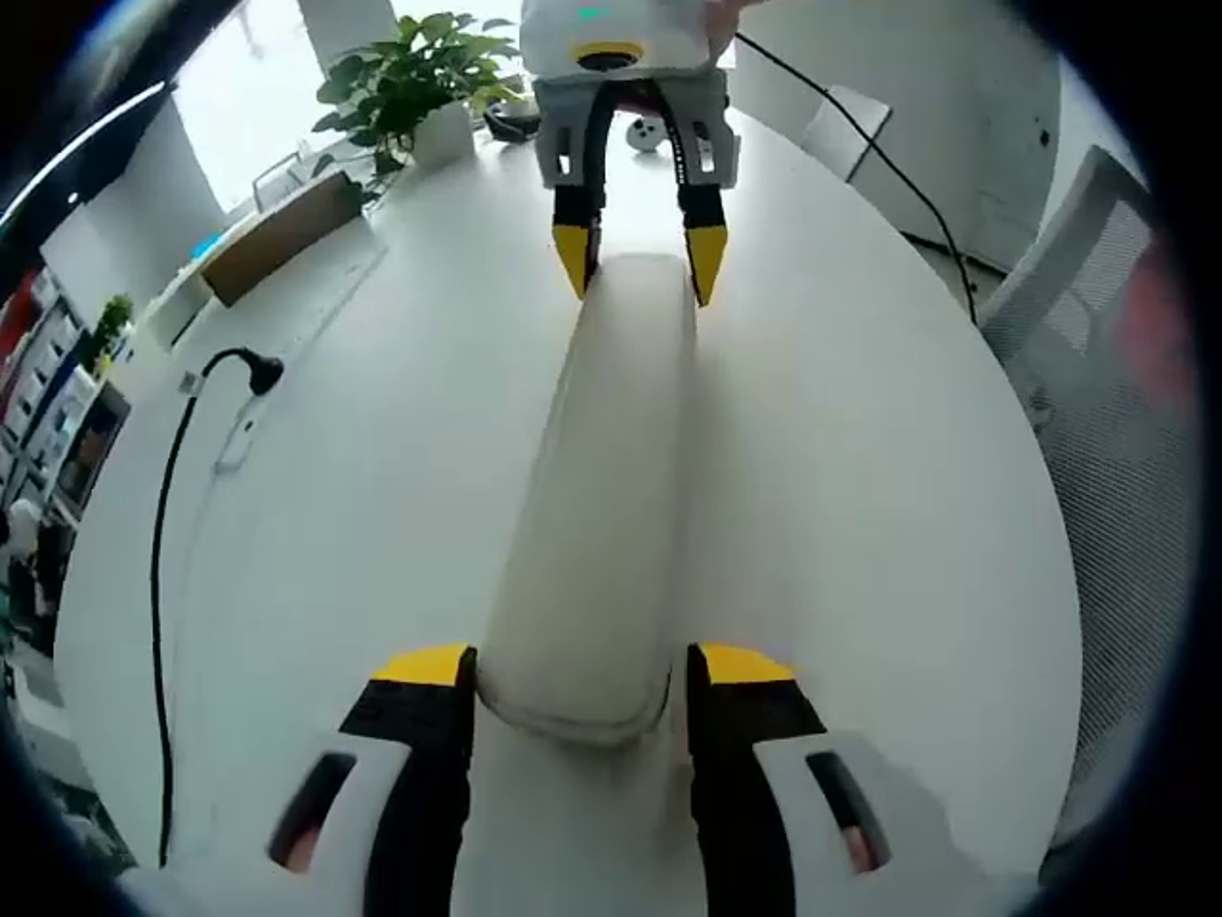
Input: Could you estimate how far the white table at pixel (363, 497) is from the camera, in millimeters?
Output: 186 mm
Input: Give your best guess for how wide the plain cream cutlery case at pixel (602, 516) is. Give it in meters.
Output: 0.050 m
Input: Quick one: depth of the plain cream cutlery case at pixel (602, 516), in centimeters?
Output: 11.9 cm
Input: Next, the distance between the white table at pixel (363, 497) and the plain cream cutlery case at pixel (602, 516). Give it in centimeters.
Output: 14.1 cm
